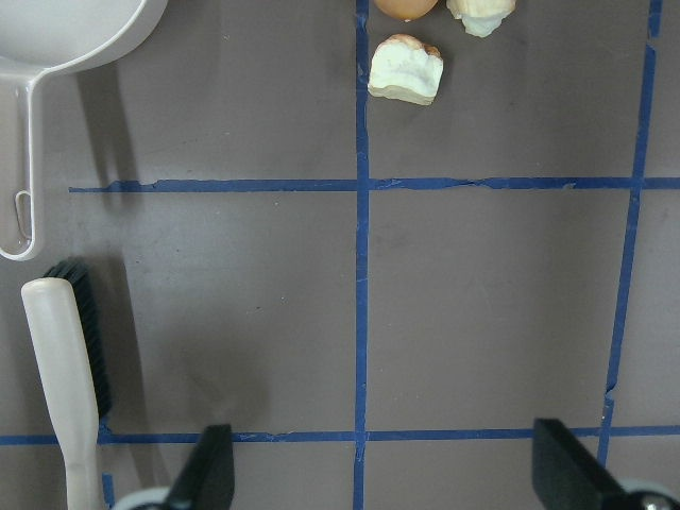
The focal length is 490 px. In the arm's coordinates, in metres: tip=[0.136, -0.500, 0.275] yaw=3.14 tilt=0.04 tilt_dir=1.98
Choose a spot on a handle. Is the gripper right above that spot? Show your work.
Handle: at (22, 234)
Spot straight below the gripper: (351, 273)
Offset right in the picture ≈ -0.233 m
Offset up in the picture ≈ 0.050 m
Picture right, in the arm's axes = (cos(yaw), sin(yaw)) = (cos(3.14), sin(3.14)) = (-1.000, 0.002)
Picture up, in the arm's axes = (-sin(yaw), cos(yaw)) = (-0.002, -1.000)
Move = offset right * picture right + offset up * picture up = -0.233 * (-1.000, 0.002) + 0.050 * (-0.002, -1.000) = (0.233, -0.050) m
New position = tip + move = (0.136, -0.500) + (0.233, -0.050) = (0.369, -0.550) m
Distance to move = sqrt(0.233^2 + (-0.050)^2) = 0.238 m
Lined up (within 0.02 m)? 0.238 >= 0.02, so no
